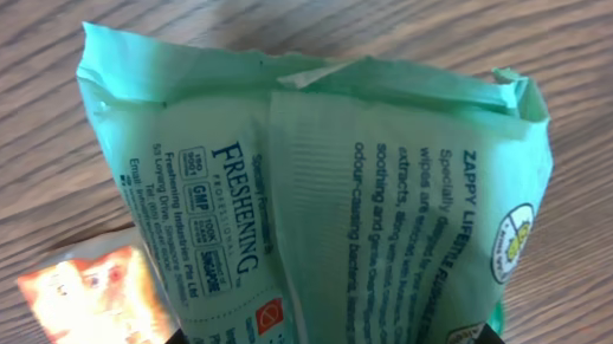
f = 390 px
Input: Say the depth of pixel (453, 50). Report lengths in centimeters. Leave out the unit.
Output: 15.9
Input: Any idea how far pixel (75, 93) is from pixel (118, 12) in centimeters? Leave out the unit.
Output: 3.7
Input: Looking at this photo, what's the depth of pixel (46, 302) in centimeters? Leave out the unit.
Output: 15.2
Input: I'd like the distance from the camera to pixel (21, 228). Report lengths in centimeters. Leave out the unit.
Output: 17.3
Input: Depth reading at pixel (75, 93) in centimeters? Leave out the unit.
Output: 15.6
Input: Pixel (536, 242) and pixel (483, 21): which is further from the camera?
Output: pixel (536, 242)
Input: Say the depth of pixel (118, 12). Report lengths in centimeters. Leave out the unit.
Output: 14.8
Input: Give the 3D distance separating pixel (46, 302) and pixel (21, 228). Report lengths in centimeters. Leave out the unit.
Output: 4.1
